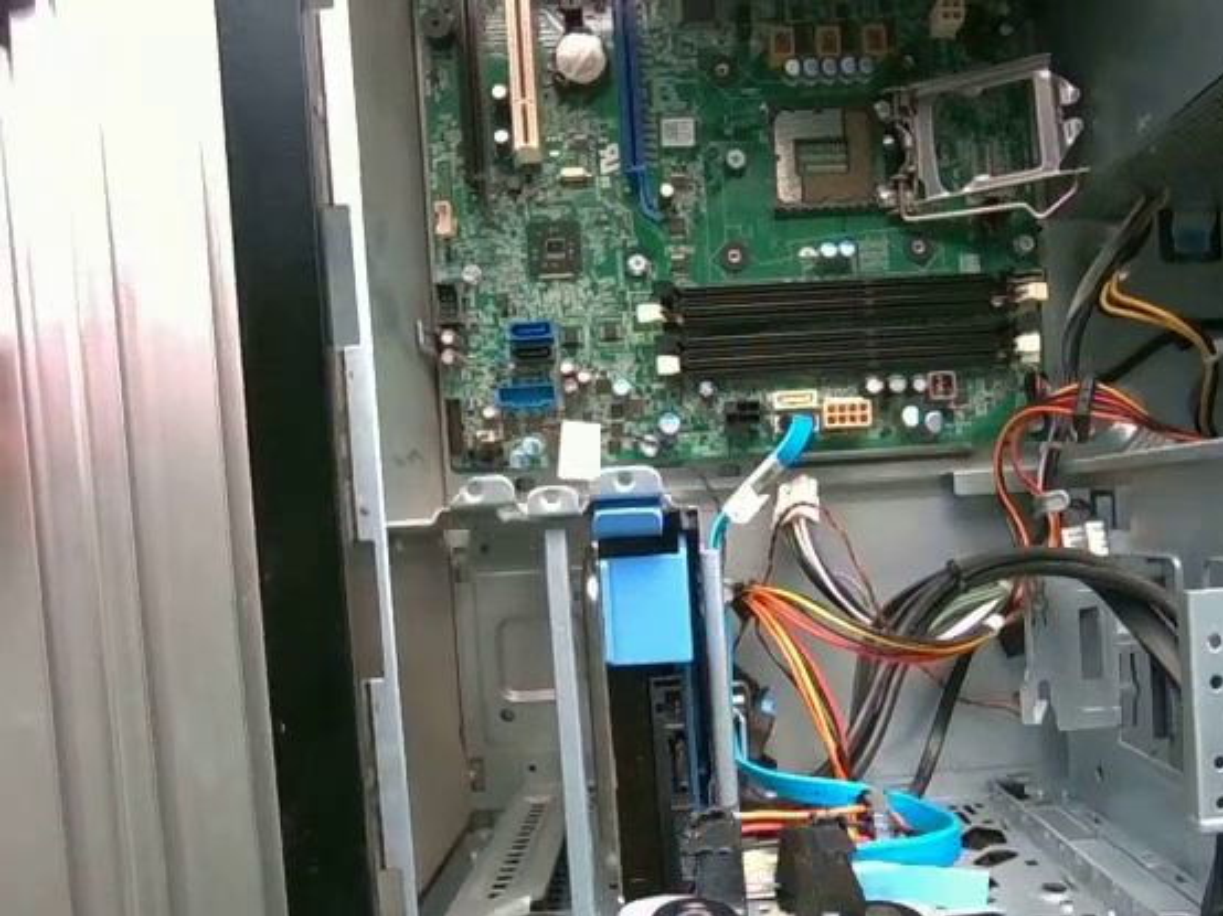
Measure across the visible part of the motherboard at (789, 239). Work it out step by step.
Actual span ≈ 24.4 cm
Edges: (431, 239), (1036, 239)
Span in pixels = 1036 − 431 = 605 px
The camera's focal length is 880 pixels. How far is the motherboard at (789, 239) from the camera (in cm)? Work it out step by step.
Depth = focal length × actual span / span in pixels = 880 × 24.4 / 605 = 35.5 cm
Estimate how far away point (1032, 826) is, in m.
0.324
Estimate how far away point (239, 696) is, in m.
0.365
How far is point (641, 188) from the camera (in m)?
0.335
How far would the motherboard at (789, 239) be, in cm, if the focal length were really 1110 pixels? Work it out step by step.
Depth = focal length × actual span / span in pixels = 1110 × 24.4 / 605 = 44.8 cm
